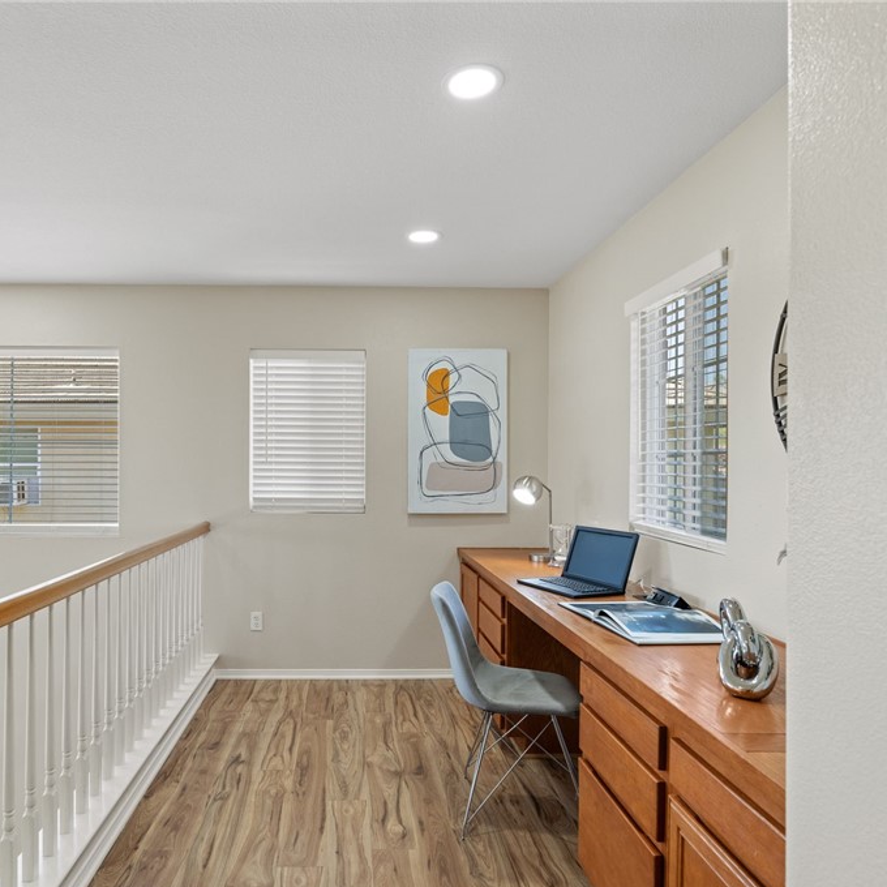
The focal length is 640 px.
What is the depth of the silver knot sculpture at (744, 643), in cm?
142.0
